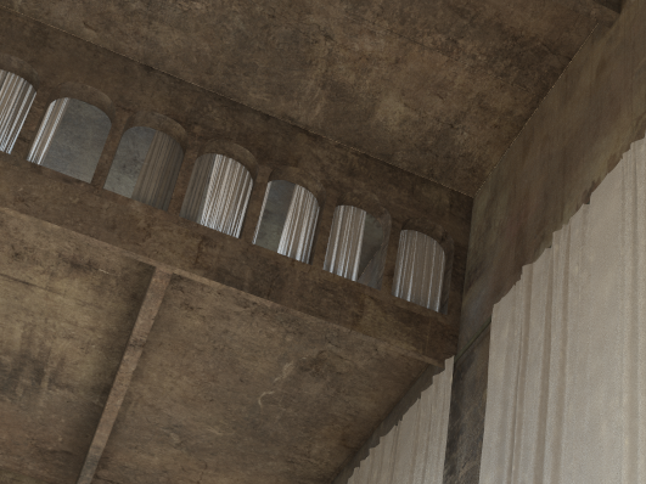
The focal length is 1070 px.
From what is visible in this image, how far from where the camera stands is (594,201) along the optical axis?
994 centimetres

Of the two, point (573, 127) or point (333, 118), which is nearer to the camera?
point (573, 127)

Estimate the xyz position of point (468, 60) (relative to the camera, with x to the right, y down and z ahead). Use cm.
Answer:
(169, -205, 1283)

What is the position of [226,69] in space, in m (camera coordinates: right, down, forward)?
(-1.14, -2.01, 13.54)

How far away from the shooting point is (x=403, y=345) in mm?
12470

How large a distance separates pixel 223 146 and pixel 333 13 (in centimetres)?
208

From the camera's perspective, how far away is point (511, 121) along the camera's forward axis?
13361 millimetres

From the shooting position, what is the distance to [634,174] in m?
9.27

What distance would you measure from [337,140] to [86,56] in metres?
3.14

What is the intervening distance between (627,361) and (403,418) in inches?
218

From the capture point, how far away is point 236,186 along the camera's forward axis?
44.2 ft

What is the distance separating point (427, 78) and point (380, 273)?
2334mm

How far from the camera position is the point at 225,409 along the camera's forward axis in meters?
15.1

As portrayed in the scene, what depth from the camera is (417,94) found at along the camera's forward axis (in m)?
13.3

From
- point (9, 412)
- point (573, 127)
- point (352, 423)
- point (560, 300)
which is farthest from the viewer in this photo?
point (9, 412)

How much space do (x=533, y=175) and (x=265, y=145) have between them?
10.9 ft

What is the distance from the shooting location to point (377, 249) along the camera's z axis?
60.9 feet

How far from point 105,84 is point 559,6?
527 cm

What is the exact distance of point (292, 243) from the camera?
523 inches

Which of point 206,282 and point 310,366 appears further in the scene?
point 310,366

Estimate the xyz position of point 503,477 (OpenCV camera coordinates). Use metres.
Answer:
(1.66, 2.15, 9.62)

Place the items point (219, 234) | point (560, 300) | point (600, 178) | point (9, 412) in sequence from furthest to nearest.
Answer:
point (9, 412), point (219, 234), point (600, 178), point (560, 300)

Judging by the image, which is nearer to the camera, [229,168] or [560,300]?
[560,300]
